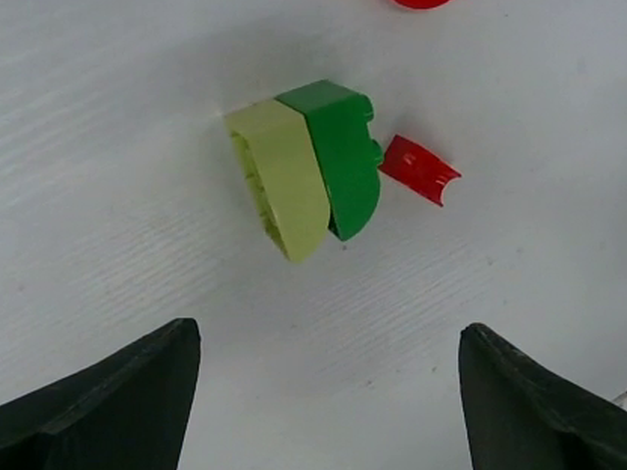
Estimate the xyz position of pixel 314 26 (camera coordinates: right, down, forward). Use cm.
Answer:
(0.0, -7.1, 20.5)

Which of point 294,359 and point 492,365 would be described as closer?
point 492,365

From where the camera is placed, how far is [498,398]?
106mm

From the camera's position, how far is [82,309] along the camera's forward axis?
0.213 m

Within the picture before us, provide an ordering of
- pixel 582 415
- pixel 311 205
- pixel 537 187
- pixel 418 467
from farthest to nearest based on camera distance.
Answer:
pixel 418 467 → pixel 537 187 → pixel 311 205 → pixel 582 415

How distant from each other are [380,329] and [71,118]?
0.497ft

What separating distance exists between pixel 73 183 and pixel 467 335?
136 millimetres

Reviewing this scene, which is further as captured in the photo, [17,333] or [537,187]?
[537,187]

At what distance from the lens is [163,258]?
8.53 inches

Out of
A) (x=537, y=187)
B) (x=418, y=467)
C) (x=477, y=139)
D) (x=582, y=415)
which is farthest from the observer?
(x=418, y=467)

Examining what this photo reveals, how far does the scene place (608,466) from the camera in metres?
0.060

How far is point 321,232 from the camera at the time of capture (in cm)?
19.9

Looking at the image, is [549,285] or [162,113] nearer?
[162,113]

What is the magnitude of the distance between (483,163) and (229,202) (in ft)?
0.361

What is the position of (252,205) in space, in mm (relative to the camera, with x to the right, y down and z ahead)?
(-22, -11, 221)

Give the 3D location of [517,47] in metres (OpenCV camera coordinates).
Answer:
(0.082, -0.075, 0.236)

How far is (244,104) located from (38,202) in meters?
0.075

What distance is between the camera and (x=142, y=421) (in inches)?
4.36

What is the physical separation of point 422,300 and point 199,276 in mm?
103

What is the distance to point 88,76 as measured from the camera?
0.614ft

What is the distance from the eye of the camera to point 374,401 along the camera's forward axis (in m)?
0.279

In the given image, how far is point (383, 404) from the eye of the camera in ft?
0.925

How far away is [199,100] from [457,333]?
0.164 metres
